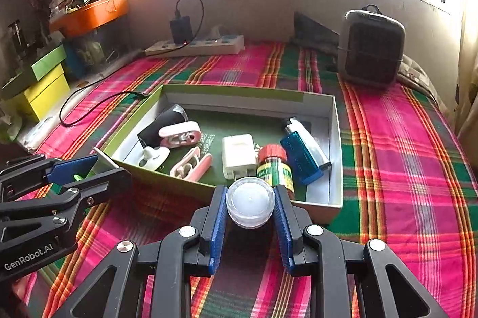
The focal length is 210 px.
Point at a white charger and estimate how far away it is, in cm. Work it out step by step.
Pixel: (238, 154)
Edge pixels: (222, 159), (257, 156)
Span in pixels = sqrt((257 - 222)^2 + (159 - 156)^2) = 35 px
True span: about 3.3 cm
Distance from the camera = focal length * true span / span in pixels = 210 * 3.3 / 35 = 19.8 cm
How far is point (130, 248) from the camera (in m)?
0.062
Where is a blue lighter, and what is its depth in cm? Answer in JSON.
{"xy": [301, 154], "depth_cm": 19.4}
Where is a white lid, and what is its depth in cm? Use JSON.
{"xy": [250, 205], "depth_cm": 10.6}
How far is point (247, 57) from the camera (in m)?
0.423
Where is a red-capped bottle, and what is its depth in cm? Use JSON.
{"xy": [274, 164], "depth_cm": 17.2}
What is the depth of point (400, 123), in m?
0.250
